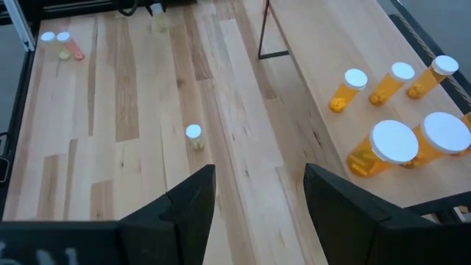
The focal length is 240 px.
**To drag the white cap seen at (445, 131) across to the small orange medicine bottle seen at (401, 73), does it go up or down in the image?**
up

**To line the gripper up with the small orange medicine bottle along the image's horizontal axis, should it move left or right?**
right

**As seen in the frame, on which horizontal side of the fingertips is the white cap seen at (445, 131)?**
right

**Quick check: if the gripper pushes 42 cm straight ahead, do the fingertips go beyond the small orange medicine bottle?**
yes

